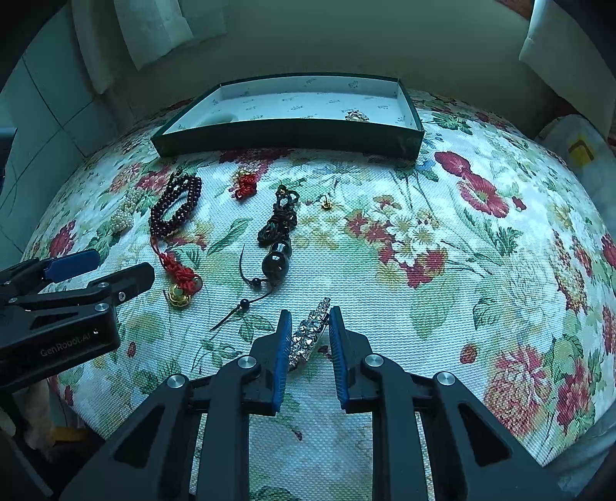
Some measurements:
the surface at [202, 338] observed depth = 13.2 cm
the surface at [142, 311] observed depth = 14.3 cm
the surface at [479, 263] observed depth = 14.5 cm
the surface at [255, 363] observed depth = 7.7 cm
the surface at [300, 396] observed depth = 11.2 cm
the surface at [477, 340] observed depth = 11.6 cm
